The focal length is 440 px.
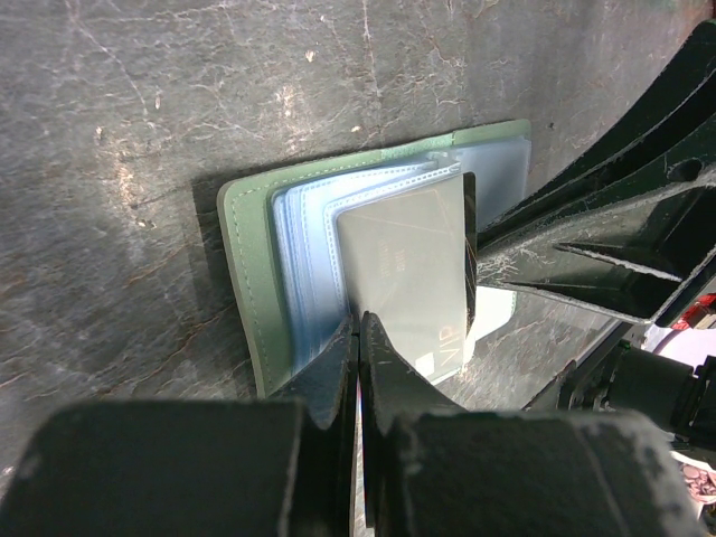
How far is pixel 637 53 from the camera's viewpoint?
0.944 ft

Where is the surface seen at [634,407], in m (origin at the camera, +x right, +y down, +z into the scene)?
(0.232, 0.118, 0.372)

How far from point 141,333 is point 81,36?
0.066 metres

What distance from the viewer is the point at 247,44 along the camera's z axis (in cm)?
10.8

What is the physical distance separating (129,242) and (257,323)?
39 millimetres

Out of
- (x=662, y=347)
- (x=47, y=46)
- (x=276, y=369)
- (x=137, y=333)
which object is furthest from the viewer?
(x=662, y=347)

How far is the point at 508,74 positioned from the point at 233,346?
16.0cm

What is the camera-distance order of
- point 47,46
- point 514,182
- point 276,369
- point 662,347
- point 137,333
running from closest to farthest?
point 47,46, point 137,333, point 276,369, point 514,182, point 662,347

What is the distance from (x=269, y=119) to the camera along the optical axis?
117 mm

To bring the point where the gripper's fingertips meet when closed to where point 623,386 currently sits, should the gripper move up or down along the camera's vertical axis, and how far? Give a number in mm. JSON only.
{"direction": "down", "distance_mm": 83}

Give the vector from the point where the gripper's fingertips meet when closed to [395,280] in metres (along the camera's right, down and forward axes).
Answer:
(0.013, -0.016, 0.006)

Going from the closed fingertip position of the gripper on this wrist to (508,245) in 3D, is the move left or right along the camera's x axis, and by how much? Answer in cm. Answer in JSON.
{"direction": "right", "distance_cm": 5.6}

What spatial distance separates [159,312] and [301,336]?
0.041 meters

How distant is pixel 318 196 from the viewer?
0.409 ft

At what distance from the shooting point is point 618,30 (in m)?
0.257

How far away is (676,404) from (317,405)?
392 millimetres

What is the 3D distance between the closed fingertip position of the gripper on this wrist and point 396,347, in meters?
0.025

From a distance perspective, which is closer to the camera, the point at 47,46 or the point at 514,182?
the point at 47,46

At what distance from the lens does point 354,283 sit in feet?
0.473

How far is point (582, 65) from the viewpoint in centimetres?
23.7

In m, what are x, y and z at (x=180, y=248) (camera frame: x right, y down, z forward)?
(-0.046, -0.005, 0.109)

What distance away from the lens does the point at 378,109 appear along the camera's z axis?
0.468 feet

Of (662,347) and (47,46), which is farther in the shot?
(662,347)

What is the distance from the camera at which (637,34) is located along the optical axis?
279 mm

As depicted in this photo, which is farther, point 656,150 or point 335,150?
point 656,150

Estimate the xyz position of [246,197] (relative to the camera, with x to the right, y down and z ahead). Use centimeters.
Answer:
(-3.0, -1.8, 11.0)

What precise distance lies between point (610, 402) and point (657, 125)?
1.016ft
